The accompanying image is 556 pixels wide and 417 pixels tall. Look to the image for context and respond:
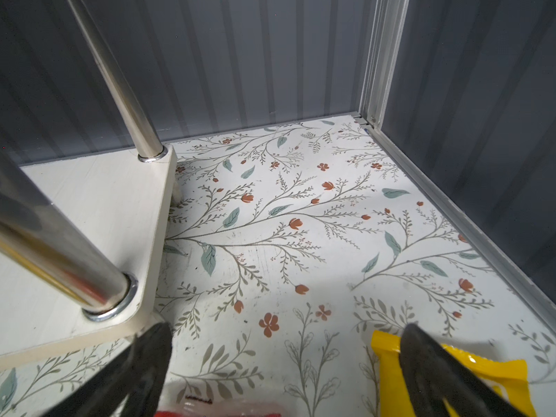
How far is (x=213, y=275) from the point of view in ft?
0.753

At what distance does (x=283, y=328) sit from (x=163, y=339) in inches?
4.82

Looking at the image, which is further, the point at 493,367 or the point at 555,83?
the point at 555,83

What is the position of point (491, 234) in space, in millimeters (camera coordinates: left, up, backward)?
(-231, -26, -245)

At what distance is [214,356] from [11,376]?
15.3 centimetres

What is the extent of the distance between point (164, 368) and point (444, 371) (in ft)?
0.315

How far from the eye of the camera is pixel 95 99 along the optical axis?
1.272 ft

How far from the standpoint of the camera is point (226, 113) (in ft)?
1.440

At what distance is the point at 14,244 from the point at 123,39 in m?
0.366

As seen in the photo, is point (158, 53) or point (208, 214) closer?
point (208, 214)

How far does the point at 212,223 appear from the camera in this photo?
275 millimetres

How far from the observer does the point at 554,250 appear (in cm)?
20.2

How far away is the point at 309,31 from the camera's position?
374 mm

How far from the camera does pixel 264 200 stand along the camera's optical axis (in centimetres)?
29.5

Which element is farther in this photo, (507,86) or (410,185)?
(410,185)

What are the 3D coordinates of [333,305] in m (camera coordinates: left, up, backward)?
(-0.048, -0.078, -0.201)

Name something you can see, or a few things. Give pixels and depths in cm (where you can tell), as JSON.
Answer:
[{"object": "red-ended bag", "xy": [217, 409]}, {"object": "outermost yellow bag", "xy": [513, 384], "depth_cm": 14.0}]

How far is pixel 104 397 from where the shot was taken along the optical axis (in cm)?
6.1
